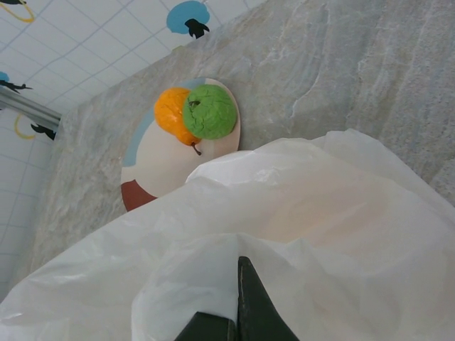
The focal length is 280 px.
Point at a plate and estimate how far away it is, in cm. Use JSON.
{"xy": [158, 163], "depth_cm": 45.3}
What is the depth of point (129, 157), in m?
0.51
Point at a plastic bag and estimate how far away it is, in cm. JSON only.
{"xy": [346, 237], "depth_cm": 21.6}
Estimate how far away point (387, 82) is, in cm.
28.4
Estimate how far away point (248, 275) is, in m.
0.08
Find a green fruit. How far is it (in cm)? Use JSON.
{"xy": [209, 106], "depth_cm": 33.7}
